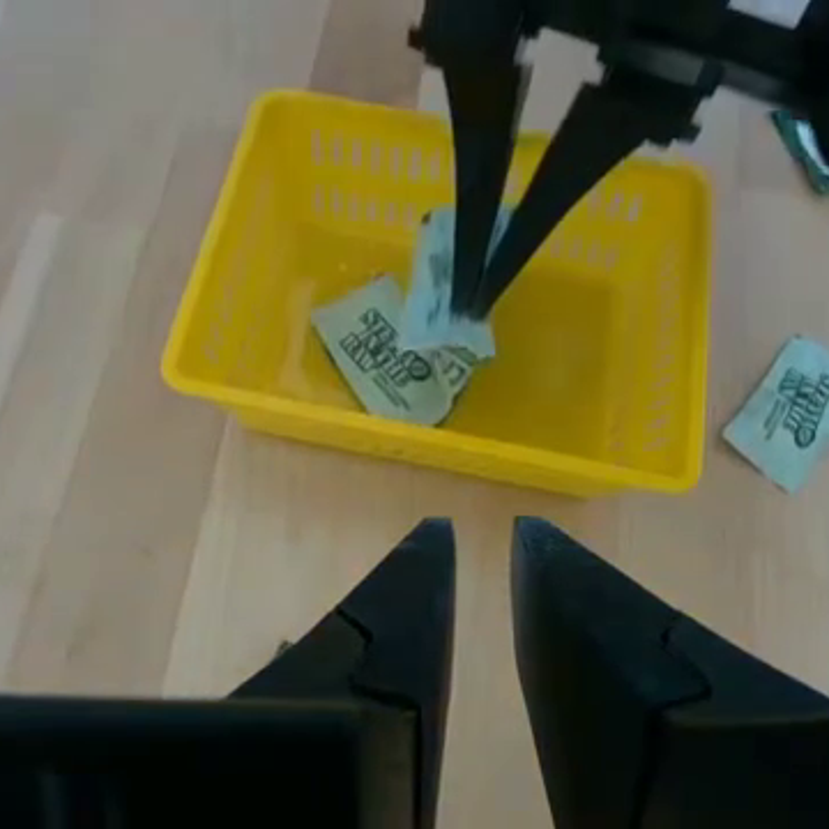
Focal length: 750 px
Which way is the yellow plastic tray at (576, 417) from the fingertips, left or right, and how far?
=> 55 mm to the right to line up with the yellow plastic tray at (576, 417).
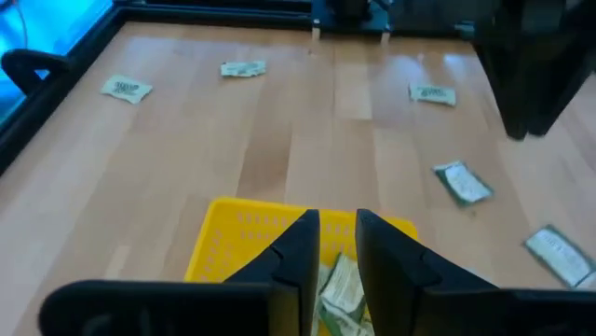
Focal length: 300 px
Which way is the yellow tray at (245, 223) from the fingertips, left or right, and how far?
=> 55 mm to the left to line up with the yellow tray at (245, 223).
